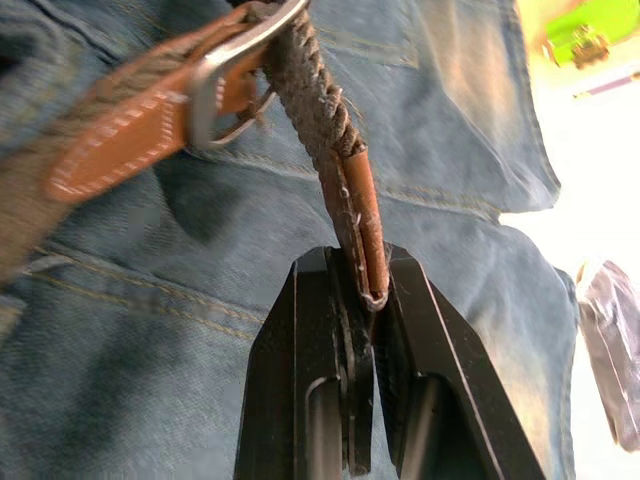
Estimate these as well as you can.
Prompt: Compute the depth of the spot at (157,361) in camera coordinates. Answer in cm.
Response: Approximately 11.7cm

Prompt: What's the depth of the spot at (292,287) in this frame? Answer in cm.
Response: Approximately 7.1cm

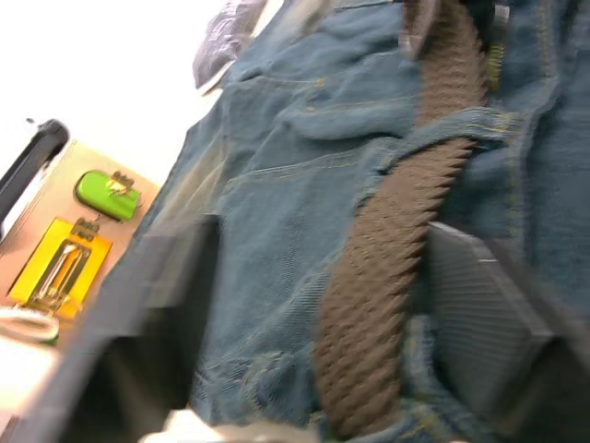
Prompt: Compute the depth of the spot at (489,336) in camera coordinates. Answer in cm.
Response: Approximately 6.8cm

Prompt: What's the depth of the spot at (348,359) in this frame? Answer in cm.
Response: Approximately 8.8cm

